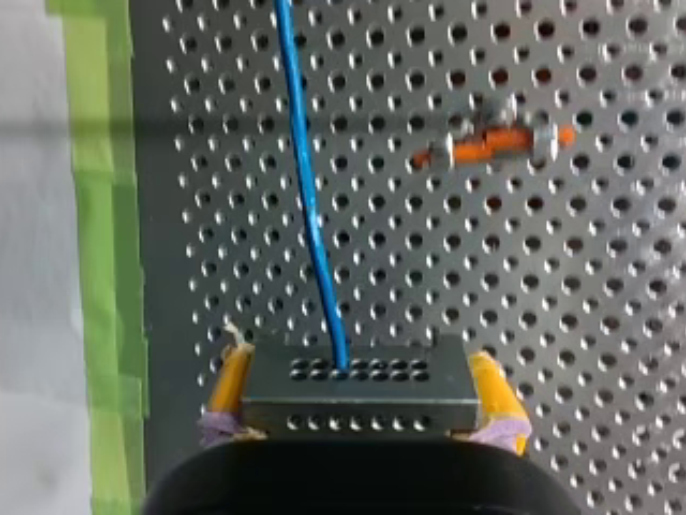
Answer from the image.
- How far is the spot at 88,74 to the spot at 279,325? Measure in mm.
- 175 millimeters.
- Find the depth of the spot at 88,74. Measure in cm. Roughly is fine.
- 36 centimeters.
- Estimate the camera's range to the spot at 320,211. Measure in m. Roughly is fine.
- 0.35 meters.
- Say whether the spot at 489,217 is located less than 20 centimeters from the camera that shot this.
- No.
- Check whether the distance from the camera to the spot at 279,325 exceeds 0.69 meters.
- No.
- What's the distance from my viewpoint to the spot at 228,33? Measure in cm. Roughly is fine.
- 34 centimeters.
